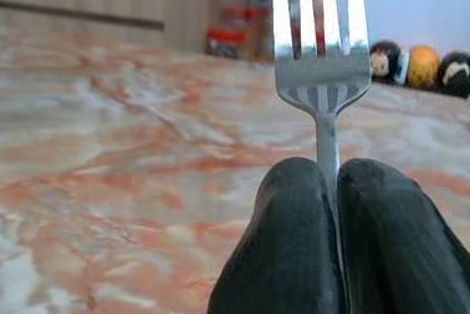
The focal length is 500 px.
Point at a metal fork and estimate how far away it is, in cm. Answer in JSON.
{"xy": [317, 82], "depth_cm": 12.4}
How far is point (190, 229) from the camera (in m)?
0.34
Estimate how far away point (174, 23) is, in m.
1.20
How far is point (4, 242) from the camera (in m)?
0.31
